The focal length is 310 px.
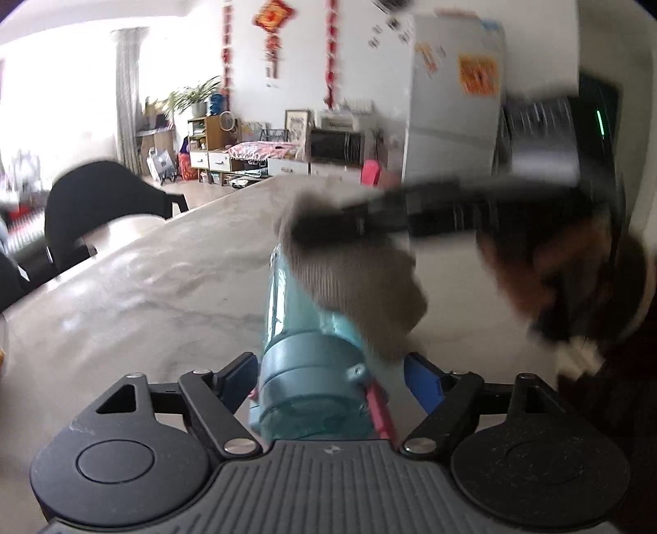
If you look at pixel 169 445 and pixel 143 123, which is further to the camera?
pixel 143 123

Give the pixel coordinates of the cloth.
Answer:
(361,288)

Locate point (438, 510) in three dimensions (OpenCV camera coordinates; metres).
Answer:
(0.019, 0.039, 0.042)

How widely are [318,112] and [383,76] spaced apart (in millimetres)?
655

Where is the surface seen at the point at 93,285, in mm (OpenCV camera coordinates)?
(-376, -11, 372)

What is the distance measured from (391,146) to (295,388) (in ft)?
7.943

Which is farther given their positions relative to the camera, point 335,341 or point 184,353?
point 184,353

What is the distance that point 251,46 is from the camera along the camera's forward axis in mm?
2245

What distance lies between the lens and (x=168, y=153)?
10.717 feet

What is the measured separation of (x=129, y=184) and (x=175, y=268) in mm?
723

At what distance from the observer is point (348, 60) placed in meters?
1.961

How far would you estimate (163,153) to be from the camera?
316.4 centimetres

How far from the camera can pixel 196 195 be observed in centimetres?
267.8

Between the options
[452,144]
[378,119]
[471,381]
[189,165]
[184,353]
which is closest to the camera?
[471,381]

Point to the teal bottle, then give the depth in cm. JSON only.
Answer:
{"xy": [306, 349], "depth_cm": 12.5}

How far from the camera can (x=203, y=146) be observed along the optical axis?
2.867 m

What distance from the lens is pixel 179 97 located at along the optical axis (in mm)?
2723

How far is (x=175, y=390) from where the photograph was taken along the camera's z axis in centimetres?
9.2

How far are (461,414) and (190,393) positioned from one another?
0.081 metres
